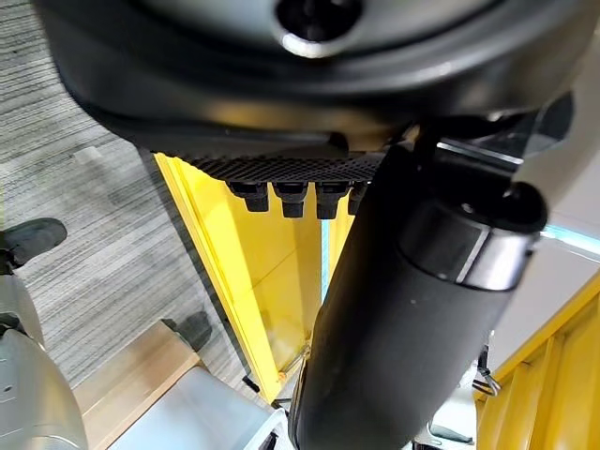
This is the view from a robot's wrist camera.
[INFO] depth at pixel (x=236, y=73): 47 millimeters
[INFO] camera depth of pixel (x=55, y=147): 551 millimeters
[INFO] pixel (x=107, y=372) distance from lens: 760 millimeters
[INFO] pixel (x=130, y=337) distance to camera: 817 millimeters
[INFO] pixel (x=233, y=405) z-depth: 697 millimeters
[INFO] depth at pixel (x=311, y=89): 48 millimeters
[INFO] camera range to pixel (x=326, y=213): 179 millimeters
